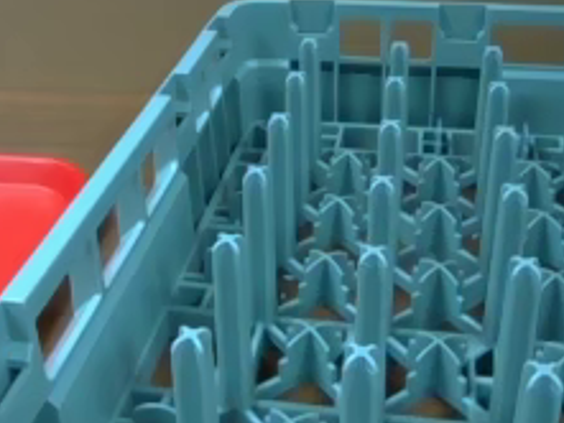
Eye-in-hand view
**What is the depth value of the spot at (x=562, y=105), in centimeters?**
Roughly 52 centimeters.

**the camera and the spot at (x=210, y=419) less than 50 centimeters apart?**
Yes.

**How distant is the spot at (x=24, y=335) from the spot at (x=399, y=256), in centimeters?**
My estimate is 22 centimeters.

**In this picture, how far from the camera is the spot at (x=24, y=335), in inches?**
About 11 inches from the camera.

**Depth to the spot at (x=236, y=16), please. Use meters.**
I'd estimate 0.51 meters.

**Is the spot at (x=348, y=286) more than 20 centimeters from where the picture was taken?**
Yes.

